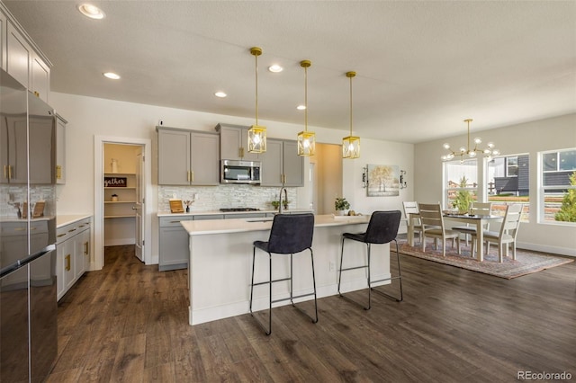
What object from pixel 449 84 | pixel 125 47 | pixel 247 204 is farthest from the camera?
pixel 247 204

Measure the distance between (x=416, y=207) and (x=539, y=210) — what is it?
2.33 metres

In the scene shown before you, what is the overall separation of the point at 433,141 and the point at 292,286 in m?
6.66

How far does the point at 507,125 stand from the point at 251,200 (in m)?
5.82

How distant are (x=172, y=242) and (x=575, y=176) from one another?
24.3ft

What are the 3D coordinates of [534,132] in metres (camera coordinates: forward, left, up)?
(5.81, -5.12, 1.23)

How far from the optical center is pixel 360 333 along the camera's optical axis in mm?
2459

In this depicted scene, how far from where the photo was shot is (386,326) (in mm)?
2572

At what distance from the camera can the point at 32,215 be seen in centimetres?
161

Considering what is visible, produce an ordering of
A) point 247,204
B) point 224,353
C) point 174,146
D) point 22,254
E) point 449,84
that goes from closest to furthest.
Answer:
1. point 22,254
2. point 224,353
3. point 449,84
4. point 174,146
5. point 247,204

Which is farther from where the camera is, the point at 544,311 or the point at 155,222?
the point at 155,222

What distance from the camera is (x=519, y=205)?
487 centimetres

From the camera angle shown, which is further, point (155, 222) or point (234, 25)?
point (155, 222)

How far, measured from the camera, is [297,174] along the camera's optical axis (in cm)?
566

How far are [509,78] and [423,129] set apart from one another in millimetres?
2962

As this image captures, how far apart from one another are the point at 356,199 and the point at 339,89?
3830 mm

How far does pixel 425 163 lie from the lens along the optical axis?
8.01 meters

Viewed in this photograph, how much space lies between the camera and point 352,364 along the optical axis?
2016mm

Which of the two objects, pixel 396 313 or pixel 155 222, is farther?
pixel 155 222

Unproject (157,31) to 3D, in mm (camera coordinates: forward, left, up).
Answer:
(2553, 1187, 1466)

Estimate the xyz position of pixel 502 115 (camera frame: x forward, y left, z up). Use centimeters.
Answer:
(535, -410, 145)

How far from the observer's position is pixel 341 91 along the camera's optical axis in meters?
4.08

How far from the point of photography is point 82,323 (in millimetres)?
2619
